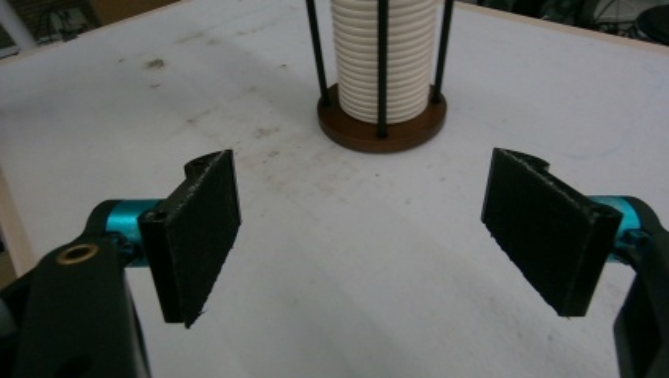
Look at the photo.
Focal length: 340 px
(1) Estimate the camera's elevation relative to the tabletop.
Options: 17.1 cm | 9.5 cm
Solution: 17.1 cm
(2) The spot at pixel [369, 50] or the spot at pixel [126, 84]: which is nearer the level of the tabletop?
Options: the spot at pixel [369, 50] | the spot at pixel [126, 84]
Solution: the spot at pixel [126, 84]
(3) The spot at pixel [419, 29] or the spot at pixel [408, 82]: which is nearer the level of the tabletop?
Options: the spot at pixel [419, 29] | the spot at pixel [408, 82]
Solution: the spot at pixel [408, 82]
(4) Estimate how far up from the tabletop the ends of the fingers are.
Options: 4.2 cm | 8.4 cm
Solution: 8.4 cm
